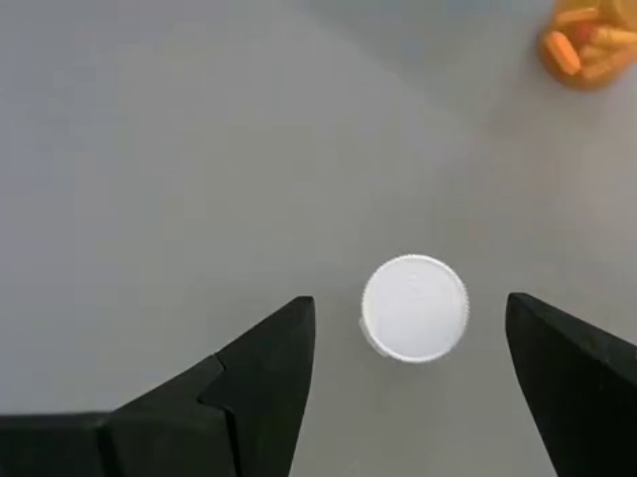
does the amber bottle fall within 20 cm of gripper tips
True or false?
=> True.
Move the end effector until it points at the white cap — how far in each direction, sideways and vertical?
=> 0.2 cm to the left and 0.6 cm up.
